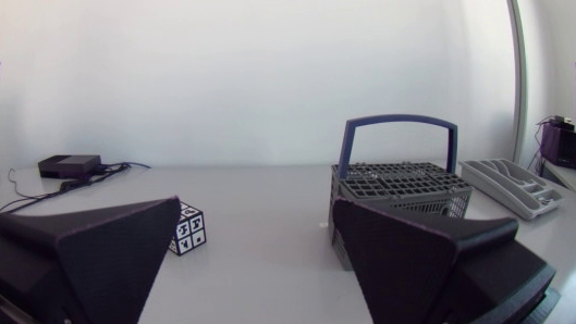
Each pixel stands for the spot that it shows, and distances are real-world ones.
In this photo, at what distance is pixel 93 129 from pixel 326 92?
860 mm

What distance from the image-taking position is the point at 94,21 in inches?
23.02

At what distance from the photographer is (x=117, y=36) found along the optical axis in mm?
625

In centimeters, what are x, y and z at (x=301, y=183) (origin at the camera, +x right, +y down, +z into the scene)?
(3.7, 5.9, 68.1)

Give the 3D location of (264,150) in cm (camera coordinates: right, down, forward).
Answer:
(-7.9, -3.8, 81.4)

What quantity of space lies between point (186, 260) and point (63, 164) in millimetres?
623

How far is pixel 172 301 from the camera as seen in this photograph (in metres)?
0.252

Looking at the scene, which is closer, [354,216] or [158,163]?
[354,216]

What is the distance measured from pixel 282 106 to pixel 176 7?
0.496 meters

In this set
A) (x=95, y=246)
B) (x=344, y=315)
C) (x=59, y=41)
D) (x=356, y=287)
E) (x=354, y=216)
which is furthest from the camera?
(x=59, y=41)

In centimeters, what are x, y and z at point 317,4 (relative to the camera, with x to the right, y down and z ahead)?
(11.4, -51.8, 70.0)

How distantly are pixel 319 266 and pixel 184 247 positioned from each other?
210mm

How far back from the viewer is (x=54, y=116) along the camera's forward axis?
2.143ft

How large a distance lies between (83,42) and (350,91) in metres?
1.008

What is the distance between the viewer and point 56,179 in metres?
0.551

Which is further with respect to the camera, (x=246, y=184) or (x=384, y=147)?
(x=384, y=147)

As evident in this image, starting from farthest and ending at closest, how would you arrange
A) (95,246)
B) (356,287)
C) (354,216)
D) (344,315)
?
(356,287), (344,315), (354,216), (95,246)

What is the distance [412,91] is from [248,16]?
0.649 meters

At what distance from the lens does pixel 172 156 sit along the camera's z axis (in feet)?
2.546

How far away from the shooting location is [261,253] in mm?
373

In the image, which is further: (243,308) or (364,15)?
(364,15)

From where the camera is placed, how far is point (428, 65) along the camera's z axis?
81.4 cm

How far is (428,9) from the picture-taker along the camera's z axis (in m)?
0.749
